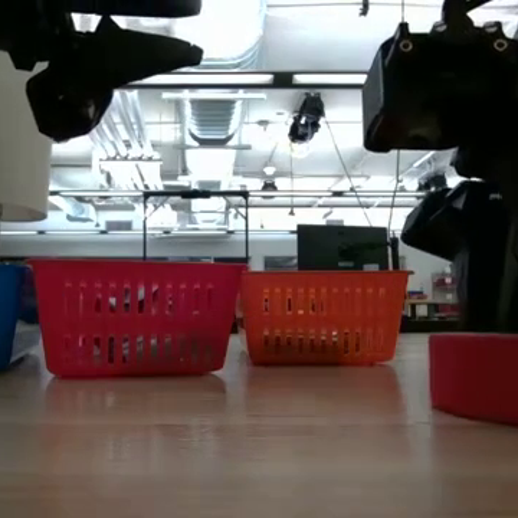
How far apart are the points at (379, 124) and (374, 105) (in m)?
0.009
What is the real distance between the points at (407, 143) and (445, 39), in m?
0.060
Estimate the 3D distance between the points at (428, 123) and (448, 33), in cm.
4.3
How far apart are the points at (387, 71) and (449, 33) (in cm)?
2.7
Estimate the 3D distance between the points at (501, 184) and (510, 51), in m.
0.054
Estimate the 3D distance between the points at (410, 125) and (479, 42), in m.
0.045
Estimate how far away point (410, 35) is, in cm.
18.6
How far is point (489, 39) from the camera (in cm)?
17.3
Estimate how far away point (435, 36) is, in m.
0.176
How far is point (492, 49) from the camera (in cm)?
17.3
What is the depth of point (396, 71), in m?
0.195
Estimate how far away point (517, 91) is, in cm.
18.1
